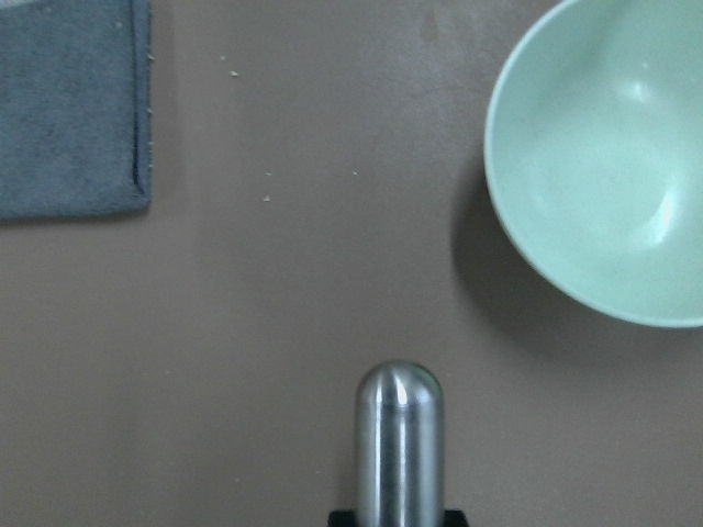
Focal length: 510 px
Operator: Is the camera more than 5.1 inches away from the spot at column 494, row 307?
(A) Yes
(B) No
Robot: A
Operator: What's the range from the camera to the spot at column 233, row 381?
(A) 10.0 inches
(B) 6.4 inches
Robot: A
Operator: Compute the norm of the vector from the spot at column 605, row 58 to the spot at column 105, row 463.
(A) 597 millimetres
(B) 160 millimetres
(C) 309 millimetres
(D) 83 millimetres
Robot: C
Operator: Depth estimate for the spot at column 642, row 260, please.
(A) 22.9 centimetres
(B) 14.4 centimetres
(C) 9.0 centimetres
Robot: A
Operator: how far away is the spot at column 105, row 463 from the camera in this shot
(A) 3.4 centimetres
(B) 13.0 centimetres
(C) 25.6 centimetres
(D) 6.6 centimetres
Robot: C
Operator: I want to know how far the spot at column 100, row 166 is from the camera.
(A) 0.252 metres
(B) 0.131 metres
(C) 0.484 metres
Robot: A
